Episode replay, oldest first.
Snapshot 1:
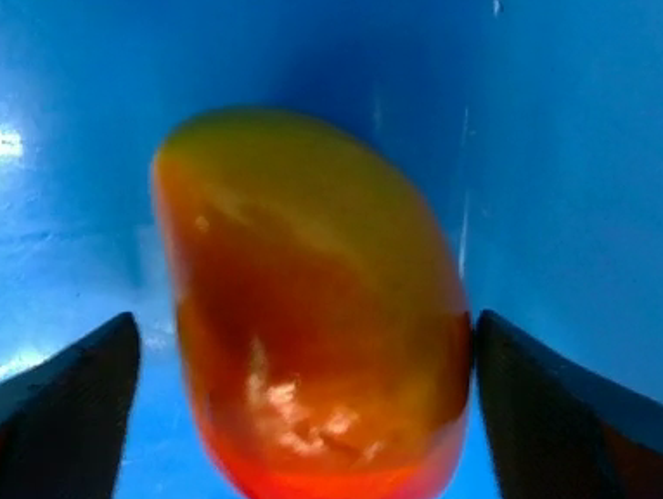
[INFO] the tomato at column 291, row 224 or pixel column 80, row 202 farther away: pixel column 80, row 202
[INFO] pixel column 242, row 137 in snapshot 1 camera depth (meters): 0.12
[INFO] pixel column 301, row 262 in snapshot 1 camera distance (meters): 0.12
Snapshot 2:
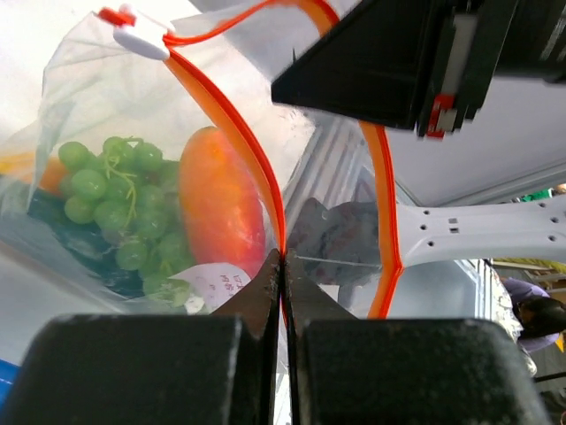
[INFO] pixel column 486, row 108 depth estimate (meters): 0.54
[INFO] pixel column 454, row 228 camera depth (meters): 0.34
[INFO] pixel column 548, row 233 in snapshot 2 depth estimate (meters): 0.32
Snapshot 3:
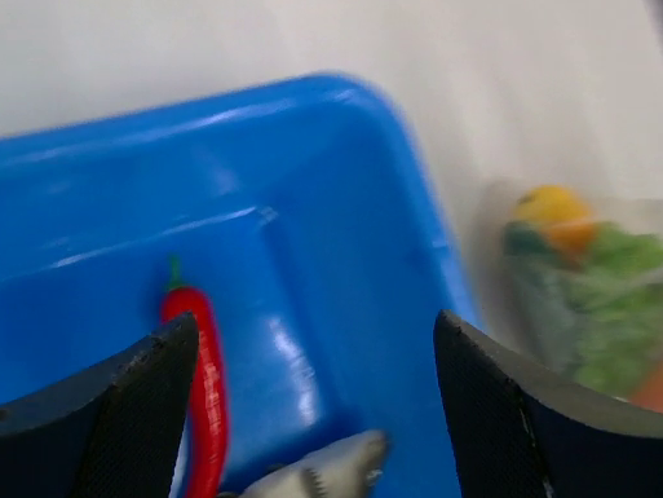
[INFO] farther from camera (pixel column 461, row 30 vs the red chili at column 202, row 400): pixel column 461, row 30
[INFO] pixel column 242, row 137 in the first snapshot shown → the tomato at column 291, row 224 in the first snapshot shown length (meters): 0.02
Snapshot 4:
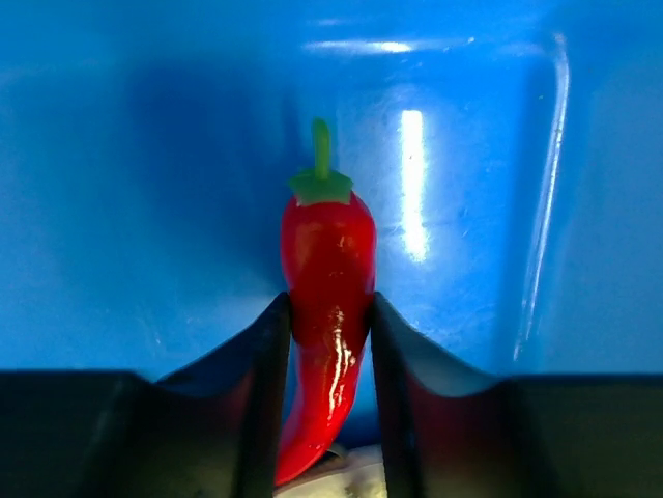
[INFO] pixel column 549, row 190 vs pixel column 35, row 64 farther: pixel column 549, row 190
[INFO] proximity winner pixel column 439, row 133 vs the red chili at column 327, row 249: red chili at column 327, row 249
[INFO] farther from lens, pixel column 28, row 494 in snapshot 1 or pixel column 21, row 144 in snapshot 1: pixel column 21, row 144 in snapshot 1
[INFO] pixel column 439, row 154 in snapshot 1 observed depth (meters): 0.16
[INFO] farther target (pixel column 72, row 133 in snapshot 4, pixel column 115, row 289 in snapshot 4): pixel column 115, row 289 in snapshot 4
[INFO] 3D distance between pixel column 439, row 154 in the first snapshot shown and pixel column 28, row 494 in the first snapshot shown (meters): 0.11
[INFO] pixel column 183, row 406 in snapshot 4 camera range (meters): 0.04
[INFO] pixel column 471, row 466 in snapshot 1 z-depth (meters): 0.23
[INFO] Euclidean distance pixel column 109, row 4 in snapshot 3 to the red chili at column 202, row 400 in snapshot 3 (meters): 0.27
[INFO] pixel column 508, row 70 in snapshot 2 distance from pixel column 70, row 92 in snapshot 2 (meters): 0.36
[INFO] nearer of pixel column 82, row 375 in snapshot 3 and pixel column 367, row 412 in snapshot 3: pixel column 82, row 375 in snapshot 3
